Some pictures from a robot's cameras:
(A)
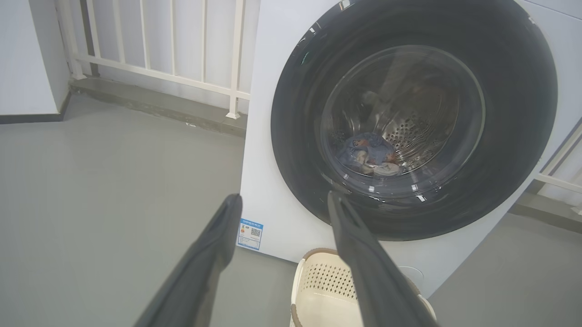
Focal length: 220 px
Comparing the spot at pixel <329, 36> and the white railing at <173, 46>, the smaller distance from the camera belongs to the spot at pixel <329, 36>.
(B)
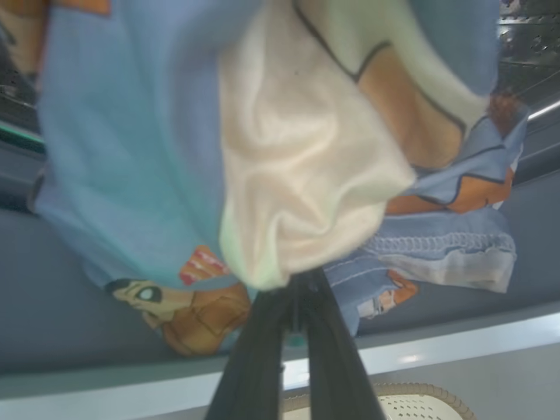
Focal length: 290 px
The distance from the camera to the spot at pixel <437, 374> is 39 cm.
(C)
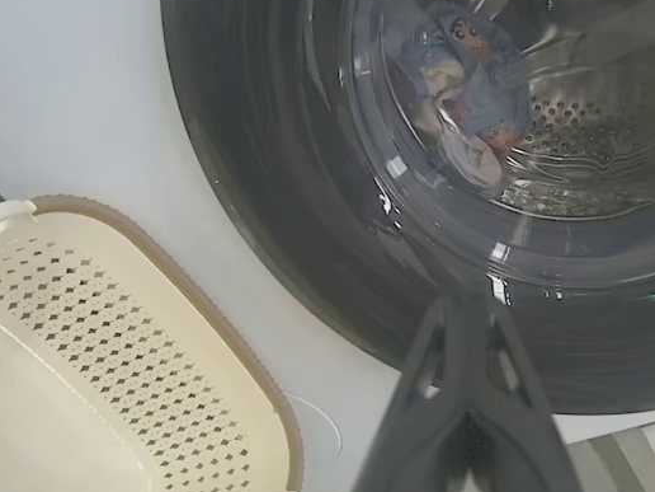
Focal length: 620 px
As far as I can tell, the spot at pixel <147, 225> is 52 cm from the camera.
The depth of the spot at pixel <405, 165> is 44 cm.
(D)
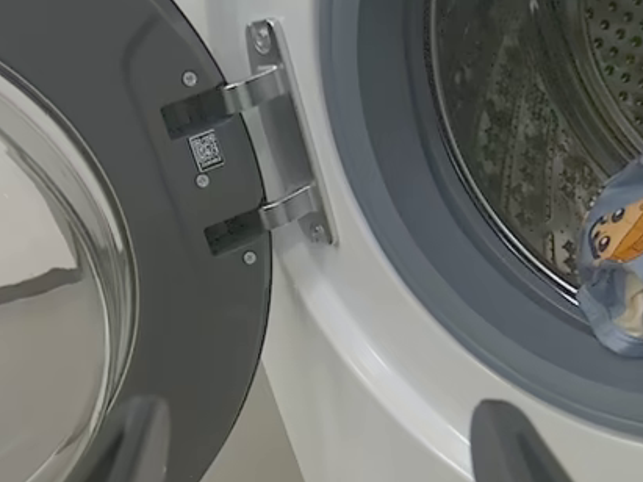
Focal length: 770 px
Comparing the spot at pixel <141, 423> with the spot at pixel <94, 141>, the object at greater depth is the spot at pixel <94, 141>.
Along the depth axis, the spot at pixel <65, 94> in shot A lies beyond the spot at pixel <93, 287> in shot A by 75 cm.
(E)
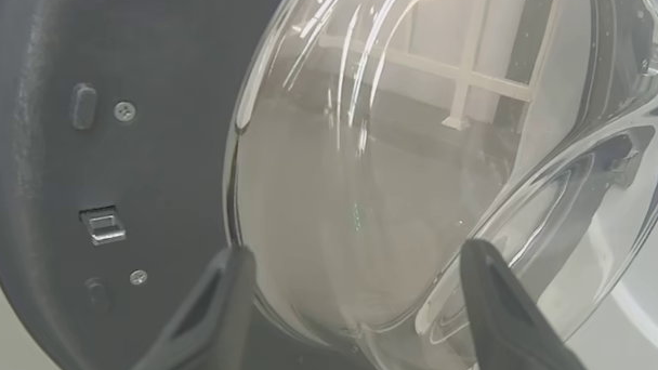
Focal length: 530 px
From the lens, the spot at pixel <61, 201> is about 20 cm away.
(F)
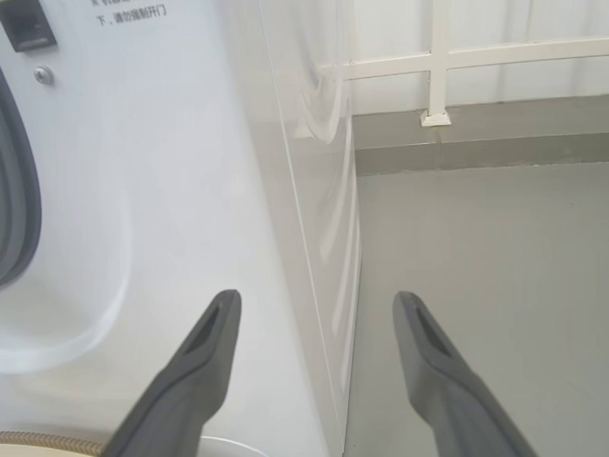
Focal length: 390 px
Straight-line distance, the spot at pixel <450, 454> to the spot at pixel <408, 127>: 105 cm.
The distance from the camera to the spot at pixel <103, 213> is 22 cm.
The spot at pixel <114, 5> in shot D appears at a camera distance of 41 cm.
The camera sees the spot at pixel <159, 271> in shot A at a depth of 58 cm.
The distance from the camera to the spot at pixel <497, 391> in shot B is 39 cm.
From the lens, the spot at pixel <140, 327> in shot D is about 44 cm away.
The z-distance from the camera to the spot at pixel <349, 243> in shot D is 49 cm.
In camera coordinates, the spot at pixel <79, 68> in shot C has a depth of 46 cm.
